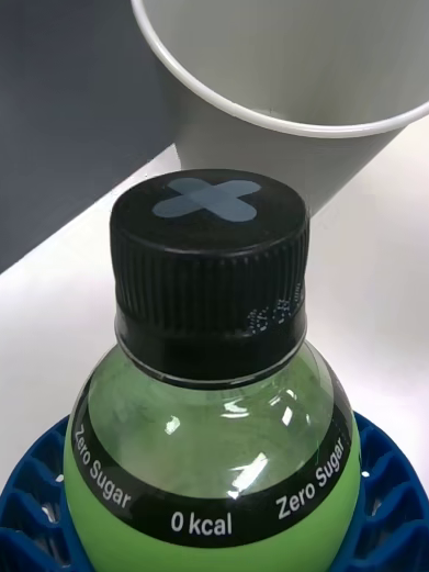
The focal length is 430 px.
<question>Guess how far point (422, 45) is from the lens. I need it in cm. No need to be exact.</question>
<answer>About 29 cm from the camera.</answer>
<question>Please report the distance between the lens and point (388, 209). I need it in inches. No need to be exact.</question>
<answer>The depth is 18 in.</answer>
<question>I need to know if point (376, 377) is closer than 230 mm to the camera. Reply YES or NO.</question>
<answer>NO</answer>
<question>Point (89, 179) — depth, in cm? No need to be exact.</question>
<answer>45 cm.</answer>
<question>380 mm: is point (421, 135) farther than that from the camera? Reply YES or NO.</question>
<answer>YES</answer>
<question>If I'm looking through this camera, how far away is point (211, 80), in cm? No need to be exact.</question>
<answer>The depth is 42 cm.</answer>
